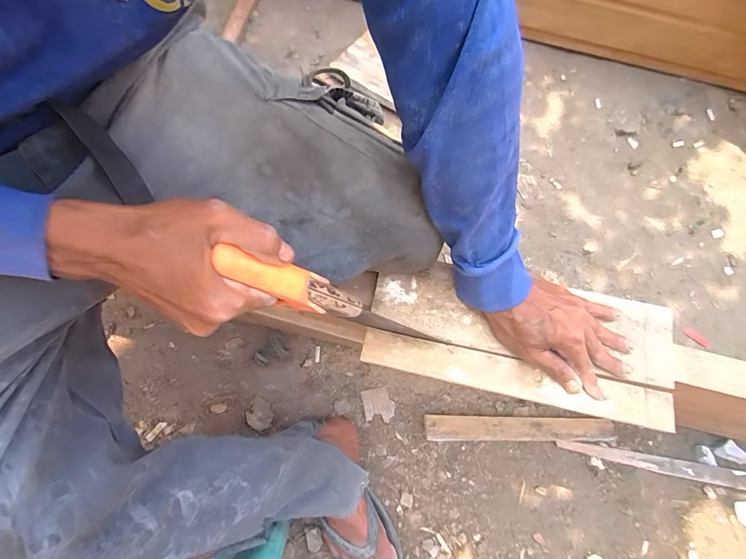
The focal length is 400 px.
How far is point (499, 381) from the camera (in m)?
0.435
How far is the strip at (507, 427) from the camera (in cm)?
71.5
